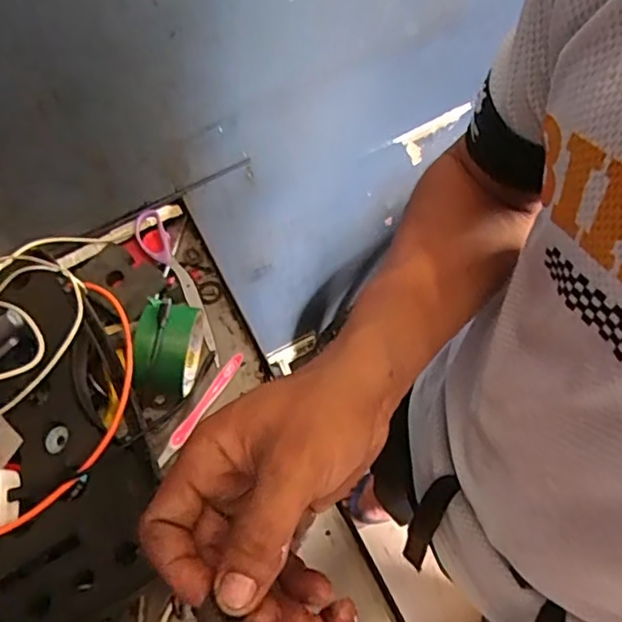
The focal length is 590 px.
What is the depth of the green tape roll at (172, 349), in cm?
56.4
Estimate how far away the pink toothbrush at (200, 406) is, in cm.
58.5
